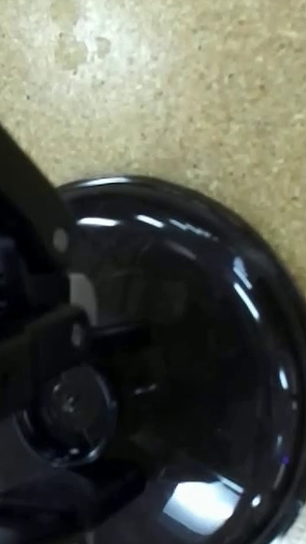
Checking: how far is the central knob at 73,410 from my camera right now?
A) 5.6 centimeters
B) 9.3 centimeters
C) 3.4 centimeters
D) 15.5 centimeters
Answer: D
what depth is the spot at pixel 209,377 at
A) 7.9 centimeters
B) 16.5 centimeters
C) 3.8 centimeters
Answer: B
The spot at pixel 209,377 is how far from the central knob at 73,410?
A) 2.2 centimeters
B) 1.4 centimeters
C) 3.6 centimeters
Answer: C
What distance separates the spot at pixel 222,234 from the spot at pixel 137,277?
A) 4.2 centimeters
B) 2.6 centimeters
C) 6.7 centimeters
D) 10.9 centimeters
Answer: B
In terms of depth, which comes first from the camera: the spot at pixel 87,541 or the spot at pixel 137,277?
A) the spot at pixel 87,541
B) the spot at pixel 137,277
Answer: A
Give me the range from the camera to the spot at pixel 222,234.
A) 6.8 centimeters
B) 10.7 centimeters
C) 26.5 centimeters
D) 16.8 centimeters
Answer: D
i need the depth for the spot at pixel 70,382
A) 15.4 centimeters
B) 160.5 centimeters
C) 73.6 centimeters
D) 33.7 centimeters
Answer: A
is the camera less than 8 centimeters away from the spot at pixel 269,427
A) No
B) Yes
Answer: A
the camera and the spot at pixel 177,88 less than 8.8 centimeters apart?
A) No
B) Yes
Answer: A
